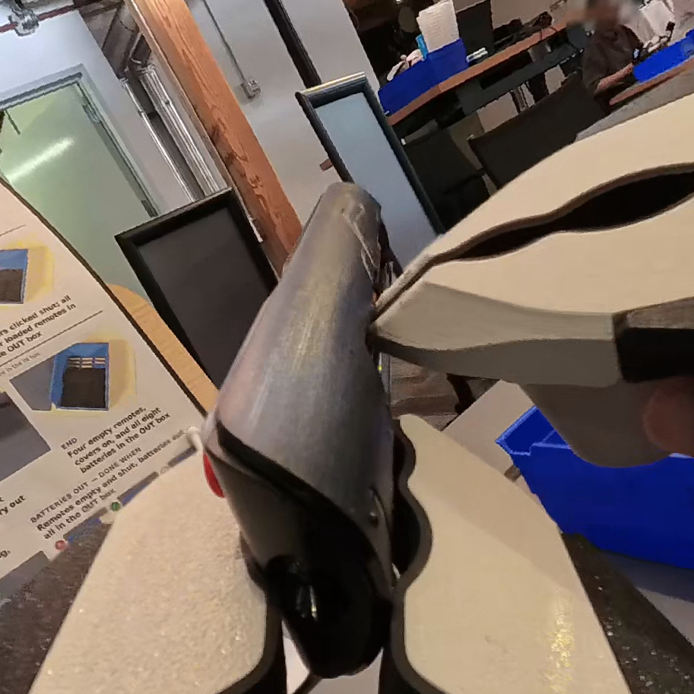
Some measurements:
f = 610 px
Depth check: which is nearer the camera, the remote at pixel (x=304, y=402) or pixel (x=572, y=234)? That would be the remote at pixel (x=304, y=402).
Checking: how far is pixel (x=341, y=378) from my camera right now? Use cm. About 9.4 cm.
What's the z-distance of pixel (x=187, y=393) from the camera? Use cm. Its depth is about 46.1 cm.
Q: distance between the remote at pixel (x=304, y=402) and pixel (x=143, y=326)? Use cm. I'd say 41.7 cm.
Compare the depth of pixel (x=285, y=234) and pixel (x=143, y=326). Which is farther? Farther: pixel (x=285, y=234)
Straight-line distance, pixel (x=371, y=302) to pixel (x=572, y=234)? Use cm. It's about 4.0 cm.
